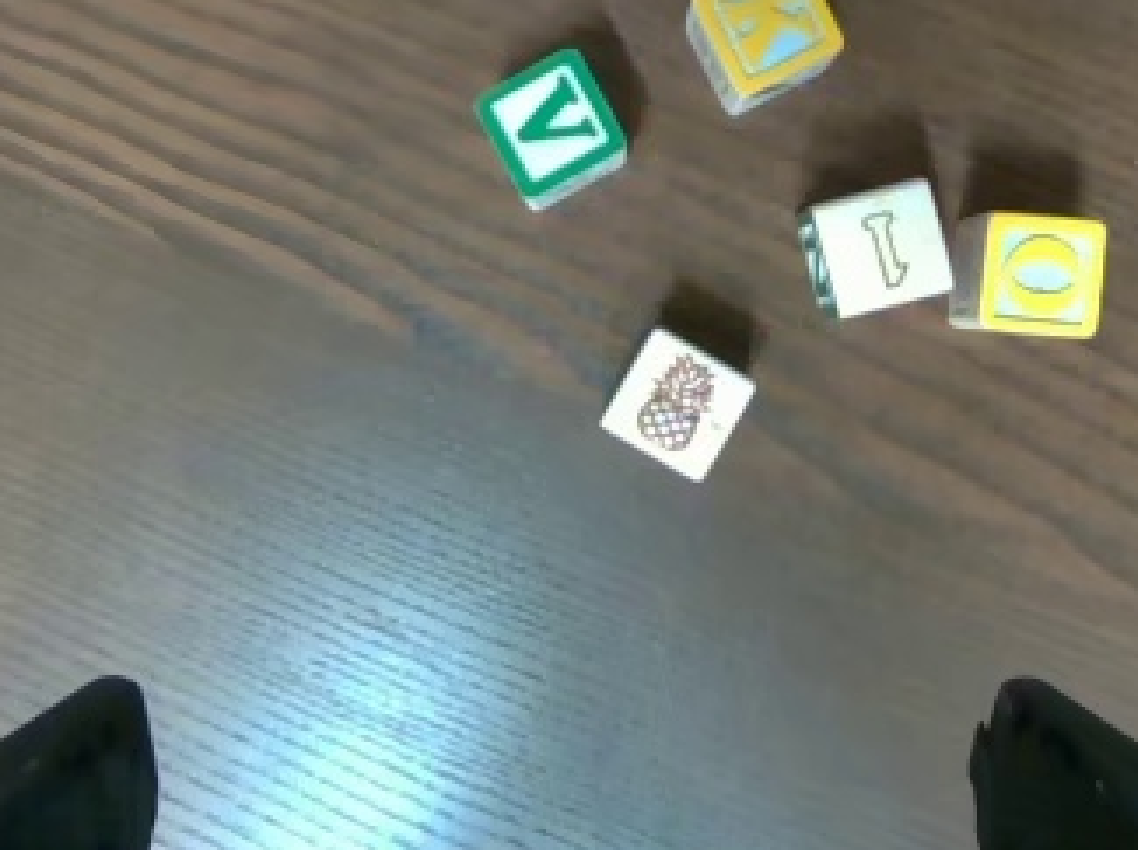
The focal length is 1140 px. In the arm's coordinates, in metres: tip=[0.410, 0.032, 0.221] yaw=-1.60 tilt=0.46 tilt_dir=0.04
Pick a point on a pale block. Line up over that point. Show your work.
Pale block: pixel (681, 397)
Where the gripper would land: (575, 466)
Error right in the picture ≈ 0.026 m
Error up in the picture ≈ 0.021 m
Picture right, in the arm's axes = (cos(yaw), sin(yaw)) = (cos(-1.60), sin(-1.60)) = (-0.029, -1.000)
Picture up, in the arm's axes = (-sin(yaw), cos(yaw)) = (1.000, -0.029)
Move = error right × picture right + error up × picture up = 0.026 × (-0.029, -1.000) + 0.021 × (1.000, -0.029) = (0.020, -0.027) m
Target = tip + move = (0.410, 0.032) + (0.020, -0.027) = (0.430, 0.005) m
Length of the move = √(0.020² + (-0.027)²) = 0.034 m
Lined up before the move (within 0.02 m)? 0.034 ≥ 0.02, so no
